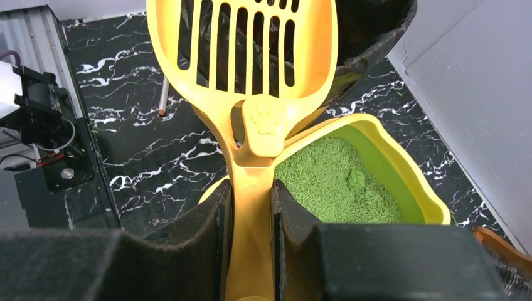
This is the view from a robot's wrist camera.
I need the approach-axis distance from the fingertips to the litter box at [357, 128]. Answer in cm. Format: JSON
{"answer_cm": 25.3}
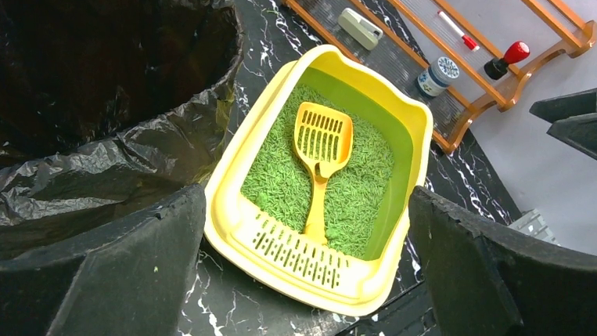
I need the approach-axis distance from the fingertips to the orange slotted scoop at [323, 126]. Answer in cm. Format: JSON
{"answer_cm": 32.8}
